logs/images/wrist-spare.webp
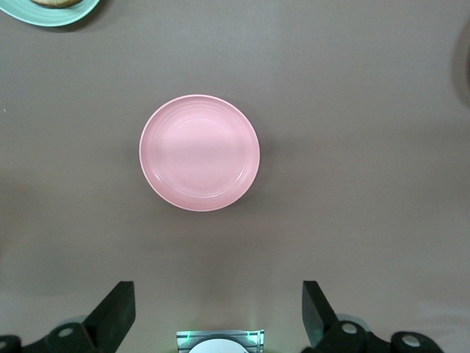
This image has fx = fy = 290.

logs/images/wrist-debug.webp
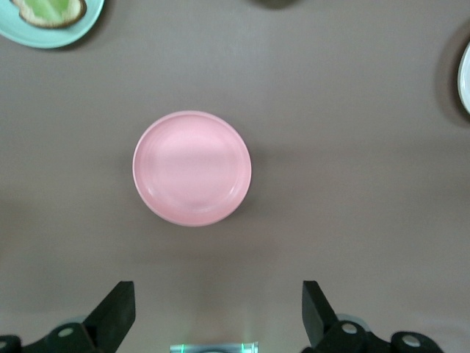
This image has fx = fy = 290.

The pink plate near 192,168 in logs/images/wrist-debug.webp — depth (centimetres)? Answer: I'd estimate 49 centimetres.
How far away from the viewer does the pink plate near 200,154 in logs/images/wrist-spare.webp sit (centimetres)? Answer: 49 centimetres, roughly.
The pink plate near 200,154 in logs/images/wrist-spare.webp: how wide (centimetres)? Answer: I'd say 20 centimetres.
